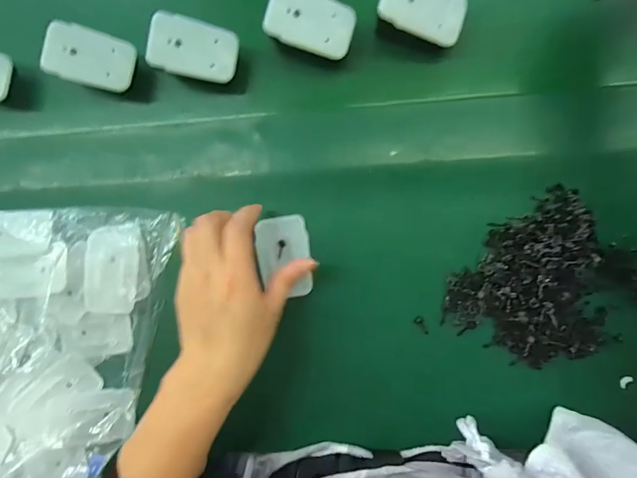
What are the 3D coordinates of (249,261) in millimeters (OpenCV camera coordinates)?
(-51, 17, 263)

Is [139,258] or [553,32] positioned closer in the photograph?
[139,258]

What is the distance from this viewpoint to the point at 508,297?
0.959 feet

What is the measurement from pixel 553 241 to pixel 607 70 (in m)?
0.196

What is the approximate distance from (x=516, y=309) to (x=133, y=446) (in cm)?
30.5

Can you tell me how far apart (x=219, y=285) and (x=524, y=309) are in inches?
9.58

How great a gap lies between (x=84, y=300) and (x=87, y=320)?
0.023m

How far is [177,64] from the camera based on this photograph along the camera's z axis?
0.950 ft

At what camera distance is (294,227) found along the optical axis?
1.008 ft

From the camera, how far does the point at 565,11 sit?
0.357 meters

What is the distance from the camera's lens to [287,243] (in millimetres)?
310

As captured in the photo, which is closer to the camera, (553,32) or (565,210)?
(565,210)

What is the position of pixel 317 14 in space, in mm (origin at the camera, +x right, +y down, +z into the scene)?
(-1, -177, 284)

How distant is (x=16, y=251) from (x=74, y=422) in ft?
0.504

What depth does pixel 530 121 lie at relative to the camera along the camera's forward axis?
1.297 feet

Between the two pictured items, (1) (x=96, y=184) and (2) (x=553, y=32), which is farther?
(2) (x=553, y=32)

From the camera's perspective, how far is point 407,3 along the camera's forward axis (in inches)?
10.75

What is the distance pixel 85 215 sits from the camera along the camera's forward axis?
31.4cm

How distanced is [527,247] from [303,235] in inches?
7.27

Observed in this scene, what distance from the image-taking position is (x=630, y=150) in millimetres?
341

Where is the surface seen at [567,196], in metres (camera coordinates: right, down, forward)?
(0.202, -0.035, 0.291)
